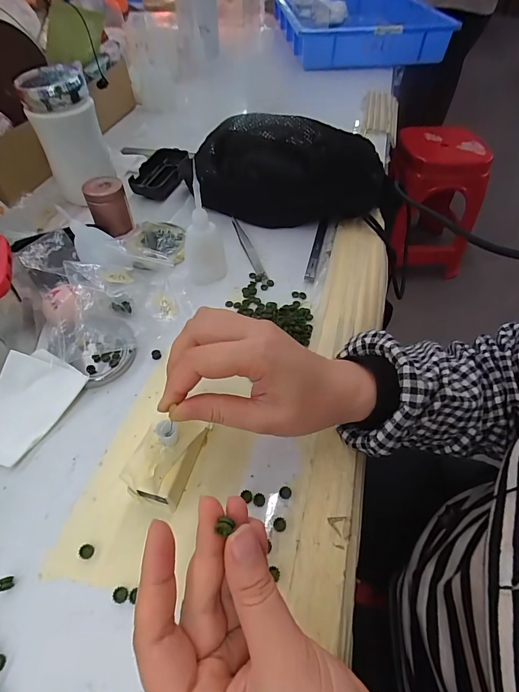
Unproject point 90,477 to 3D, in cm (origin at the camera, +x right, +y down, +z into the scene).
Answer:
(-12.9, 10.0, 28.1)

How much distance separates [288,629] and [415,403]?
0.155 meters

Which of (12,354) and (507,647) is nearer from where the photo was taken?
(507,647)

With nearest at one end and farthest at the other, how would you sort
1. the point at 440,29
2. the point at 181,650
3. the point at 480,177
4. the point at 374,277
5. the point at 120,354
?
the point at 181,650, the point at 120,354, the point at 374,277, the point at 440,29, the point at 480,177

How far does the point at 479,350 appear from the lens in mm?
334

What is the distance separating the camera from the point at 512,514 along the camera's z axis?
220 mm

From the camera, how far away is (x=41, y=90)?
40.6 cm

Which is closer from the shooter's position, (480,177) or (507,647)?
(507,647)

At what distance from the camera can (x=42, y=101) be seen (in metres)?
0.413

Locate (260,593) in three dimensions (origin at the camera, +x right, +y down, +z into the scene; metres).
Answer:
(0.000, 0.107, 0.160)

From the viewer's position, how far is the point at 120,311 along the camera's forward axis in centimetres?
37.9

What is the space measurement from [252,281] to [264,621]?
32.5 centimetres

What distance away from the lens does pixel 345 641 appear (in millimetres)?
222

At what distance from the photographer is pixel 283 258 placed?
17.42 inches

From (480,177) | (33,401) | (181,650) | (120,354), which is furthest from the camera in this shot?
(480,177)

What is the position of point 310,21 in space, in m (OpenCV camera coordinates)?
(0.133, -0.849, 0.964)

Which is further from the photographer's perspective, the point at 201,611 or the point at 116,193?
the point at 116,193

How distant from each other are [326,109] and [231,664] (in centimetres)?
113.5

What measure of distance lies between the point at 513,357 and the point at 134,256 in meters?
0.374

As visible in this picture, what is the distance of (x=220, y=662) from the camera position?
15.9 centimetres

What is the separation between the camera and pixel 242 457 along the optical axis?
302 mm

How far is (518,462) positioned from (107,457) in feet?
0.958

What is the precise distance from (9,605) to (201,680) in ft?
0.520
